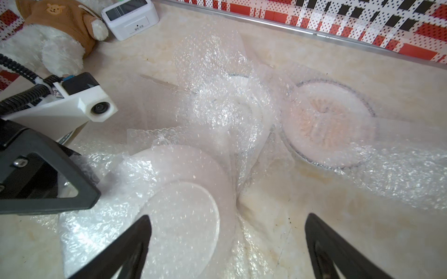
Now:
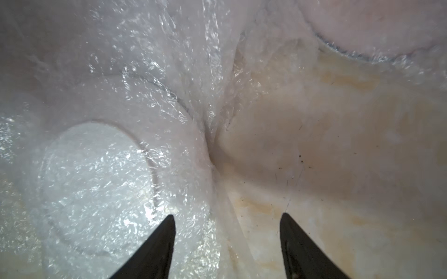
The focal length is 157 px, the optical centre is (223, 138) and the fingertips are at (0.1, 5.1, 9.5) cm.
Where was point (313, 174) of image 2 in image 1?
[297, 232]
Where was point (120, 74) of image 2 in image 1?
[199, 150]
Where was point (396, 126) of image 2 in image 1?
[347, 207]
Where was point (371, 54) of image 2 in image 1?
[323, 165]
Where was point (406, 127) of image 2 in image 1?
[353, 209]
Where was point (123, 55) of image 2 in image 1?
[204, 142]
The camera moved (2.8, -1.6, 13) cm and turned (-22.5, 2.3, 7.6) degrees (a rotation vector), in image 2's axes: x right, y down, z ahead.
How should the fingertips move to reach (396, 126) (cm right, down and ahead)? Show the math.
In image 1: (347, 207)
Lens distortion: small
With the camera's turn undone = (347, 207) rotated by (22.5, -2.3, -7.6) degrees = (333, 126)
Parallax in x = 333 - 396 = -63 px
Pixels from centre = 333 - 223 = 110 px
Depth = (focal length * move right - pixels from centre * move ahead) / parallax = (157 * 2.8 - 110 * 13) / (-63) = (439.6 - 1430) / (-63) = -990.4 / (-63) = 15.7 cm
Right of the camera = (x - centre x) * depth / focal length = (396 - 223) * 15.7 / 157 = 17.3 cm
Down from the camera = (y - centre y) * depth / focal length = (126 - 138) * 15.7 / 157 = -1.2 cm
From the fingertips = (right, down, depth) - fingertips = (17.3, -1.2, 15.7) - (0.1, 5.1, 9.5) = (17.2, -6.3, 6.2) cm
Between the fingers? no
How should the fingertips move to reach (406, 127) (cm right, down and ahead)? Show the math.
In image 1: (353, 209)
Lens distortion: small
With the camera's turn undone = (353, 209) rotated by (22.5, -2.3, -7.6) degrees = (338, 127)
Parallax in x = 338 - 406 = -68 px
Pixels from centre = 338 - 223 = 115 px
Depth = (focal length * move right - pixels from centre * move ahead) / parallax = (157 * 2.8 - 115 * 13) / (-68) = (439.6 - 1495) / (-68) = -1055.4 / (-68) = 15.5 cm
Right of the camera = (x - centre x) * depth / focal length = (406 - 223) * 15.5 / 157 = 18.1 cm
Down from the camera = (y - centre y) * depth / focal length = (127 - 138) * 15.5 / 157 = -1.1 cm
From the fingertips = (right, down, depth) - fingertips = (18.1, -1.1, 15.5) - (0.1, 5.1, 9.5) = (18.0, -6.2, 6.0) cm
Between the fingers? no
